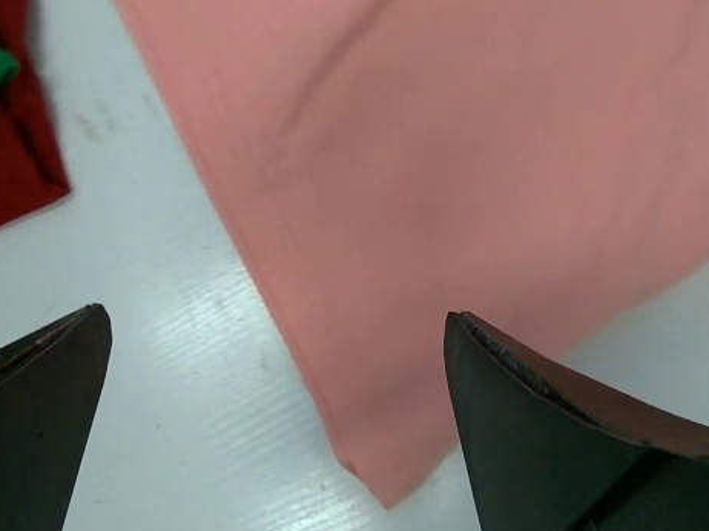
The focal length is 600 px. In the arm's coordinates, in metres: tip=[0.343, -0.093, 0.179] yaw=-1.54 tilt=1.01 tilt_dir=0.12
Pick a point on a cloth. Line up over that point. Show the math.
Cloth: at (496, 98)
Going straight down, the gripper lands at: (334, 321)
Error right in the image ≈ 0.084 m
Error up in the image ≈ 0.114 m
Image right, in the arm's axes = (cos(yaw), sin(yaw)) = (cos(-1.54), sin(-1.54)) = (0.031, -1.000)
Image up, in the arm's axes = (-sin(yaw), cos(yaw)) = (1.000, 0.031)
Move = error right · image right + error up · image up = 0.084 · (0.031, -1.000) + 0.114 · (1.000, 0.031) = (0.117, -0.080) m
Goal = tip + move = (0.343, -0.093) + (0.117, -0.080) = (0.460, -0.173) m
Length of the move = √(0.117² + (-0.080)²) = 0.142 m
Lined up already (within 0.02 m)? 0.142 ≥ 0.02, so no
